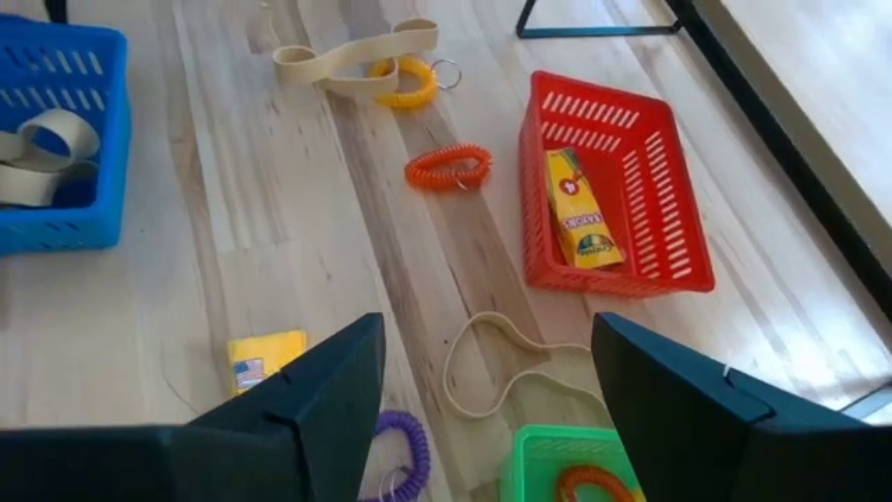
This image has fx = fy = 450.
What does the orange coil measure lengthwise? 61 millimeters.
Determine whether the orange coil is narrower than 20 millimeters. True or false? False.
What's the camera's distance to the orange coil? 324 millimeters.
